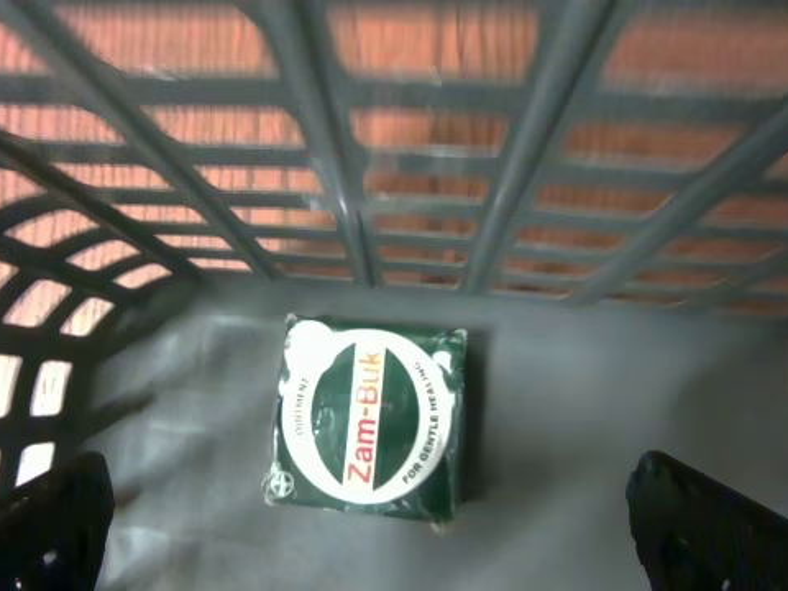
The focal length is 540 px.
What is the forward (approach-axis) distance from the jaw tips to the dark green ointment box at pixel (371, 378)? The dark green ointment box is 7.6 cm ahead.
lateral delta fingertips to the dark green ointment box About 0.2 cm to the right.
